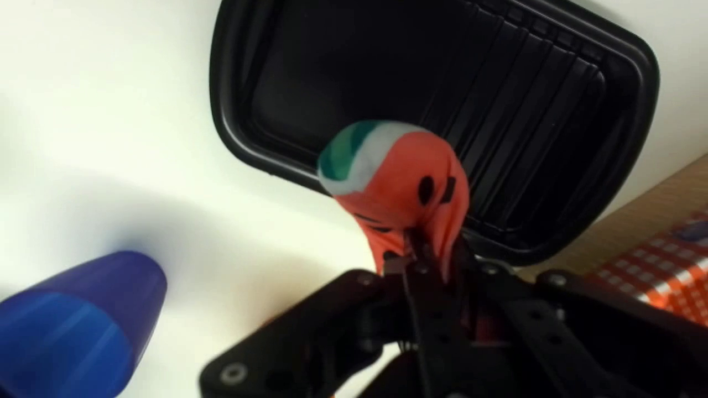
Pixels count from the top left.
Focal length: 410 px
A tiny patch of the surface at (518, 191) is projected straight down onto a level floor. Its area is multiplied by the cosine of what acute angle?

1 deg.

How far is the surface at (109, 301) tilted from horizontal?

83 deg.

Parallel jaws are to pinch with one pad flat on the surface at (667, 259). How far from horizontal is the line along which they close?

7 deg.

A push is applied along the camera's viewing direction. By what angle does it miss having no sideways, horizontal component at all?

17 deg.

